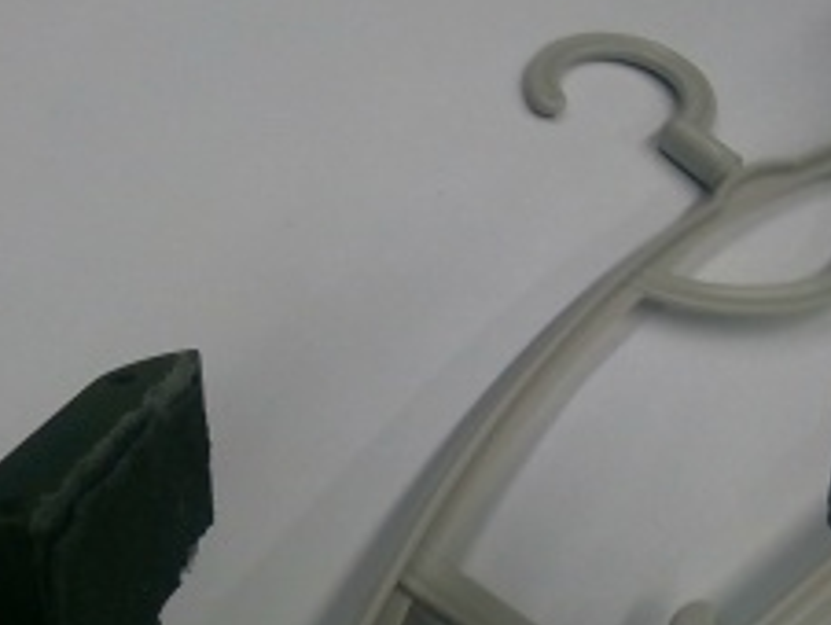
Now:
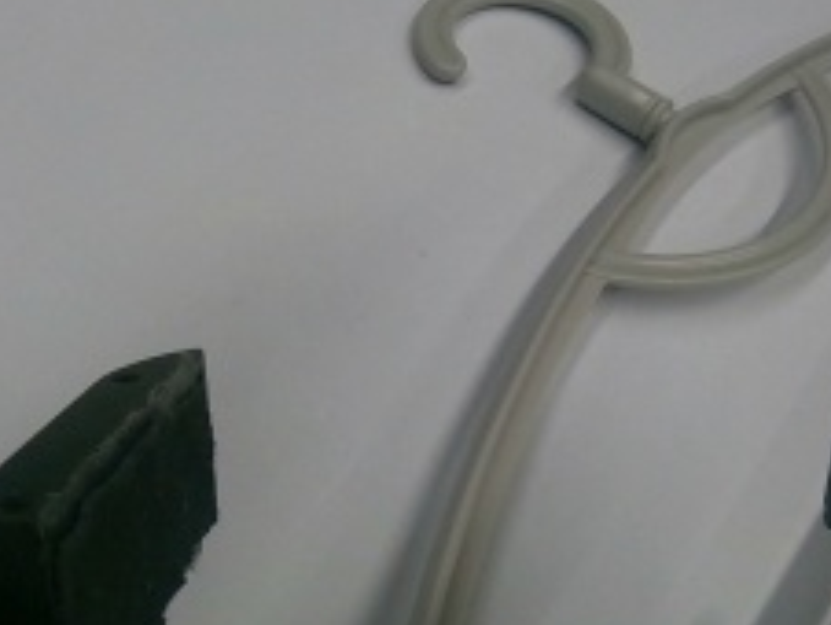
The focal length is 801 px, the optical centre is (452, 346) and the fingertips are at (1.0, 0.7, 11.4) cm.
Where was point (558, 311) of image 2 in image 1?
[589, 313]
